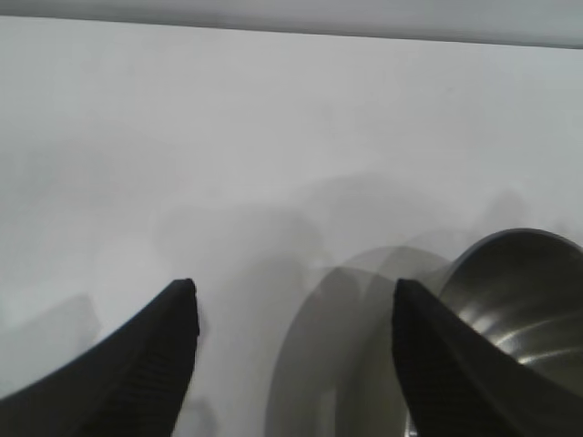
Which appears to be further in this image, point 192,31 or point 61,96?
point 192,31

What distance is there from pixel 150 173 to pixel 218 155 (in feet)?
0.15

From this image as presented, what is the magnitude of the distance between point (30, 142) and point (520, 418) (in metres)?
0.24

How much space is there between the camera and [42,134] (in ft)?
0.78

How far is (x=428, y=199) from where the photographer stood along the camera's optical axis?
1.238 ft

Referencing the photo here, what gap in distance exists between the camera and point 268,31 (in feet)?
1.20

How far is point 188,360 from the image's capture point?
113mm

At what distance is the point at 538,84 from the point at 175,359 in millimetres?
558

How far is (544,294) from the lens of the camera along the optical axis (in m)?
0.28

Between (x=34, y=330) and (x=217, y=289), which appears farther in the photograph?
(x=217, y=289)

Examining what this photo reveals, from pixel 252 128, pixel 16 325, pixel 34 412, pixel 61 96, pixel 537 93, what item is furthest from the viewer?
pixel 537 93

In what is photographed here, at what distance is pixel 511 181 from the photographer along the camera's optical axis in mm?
436

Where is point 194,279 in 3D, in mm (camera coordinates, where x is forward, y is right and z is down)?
(254, -56, 39)

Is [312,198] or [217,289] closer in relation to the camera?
[217,289]

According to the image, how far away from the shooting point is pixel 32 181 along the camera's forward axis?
0.23 meters

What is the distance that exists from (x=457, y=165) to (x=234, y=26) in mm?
219

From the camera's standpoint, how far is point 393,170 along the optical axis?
0.37 metres

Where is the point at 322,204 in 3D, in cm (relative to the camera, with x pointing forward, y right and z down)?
(32.0, 1.7, -0.1)

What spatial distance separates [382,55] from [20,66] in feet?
0.93

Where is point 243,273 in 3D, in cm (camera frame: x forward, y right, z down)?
(27.1, -3.1, 3.9)

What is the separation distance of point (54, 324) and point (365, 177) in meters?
0.23

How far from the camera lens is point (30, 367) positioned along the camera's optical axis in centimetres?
20.3

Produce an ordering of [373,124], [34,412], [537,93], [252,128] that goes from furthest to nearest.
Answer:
1. [537,93]
2. [373,124]
3. [252,128]
4. [34,412]
